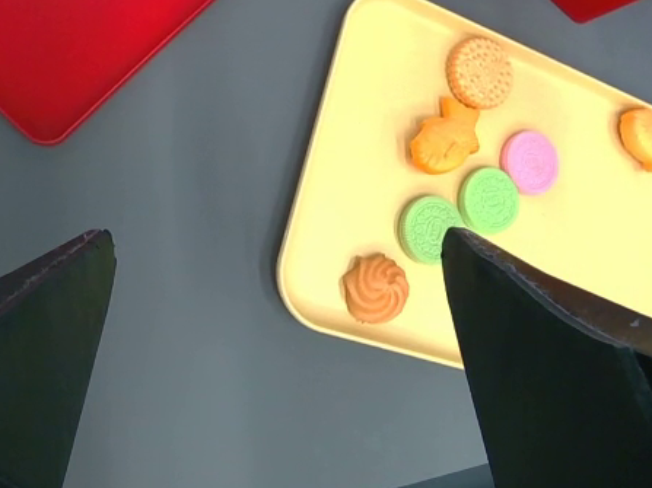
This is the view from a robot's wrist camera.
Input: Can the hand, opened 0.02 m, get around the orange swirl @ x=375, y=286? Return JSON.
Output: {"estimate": false}
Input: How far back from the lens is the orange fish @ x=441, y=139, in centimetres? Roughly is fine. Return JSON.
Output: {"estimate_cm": 36}
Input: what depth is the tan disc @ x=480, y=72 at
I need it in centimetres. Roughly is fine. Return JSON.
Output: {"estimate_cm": 38}
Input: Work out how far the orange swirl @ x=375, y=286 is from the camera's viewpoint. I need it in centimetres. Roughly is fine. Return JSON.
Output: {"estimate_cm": 34}
